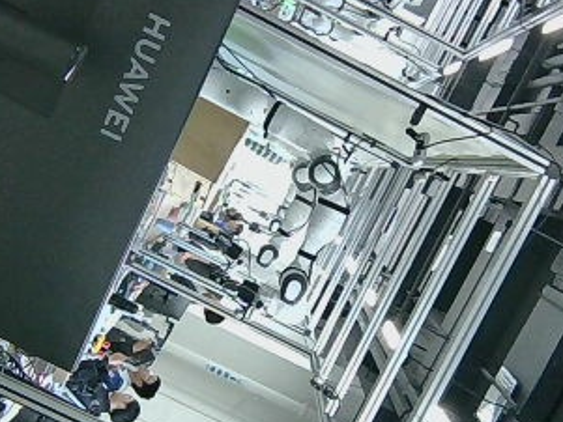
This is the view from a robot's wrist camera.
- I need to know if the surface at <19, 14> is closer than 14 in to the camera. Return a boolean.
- false
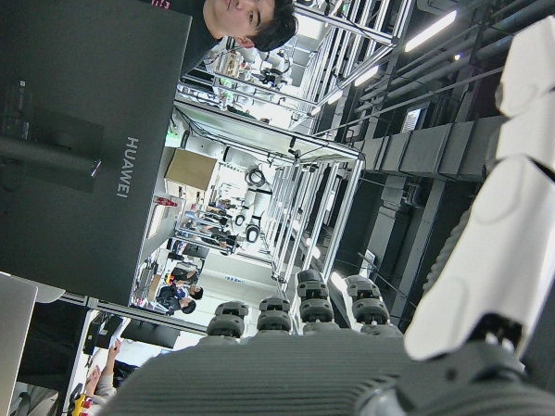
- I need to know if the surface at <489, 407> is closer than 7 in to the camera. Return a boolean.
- true
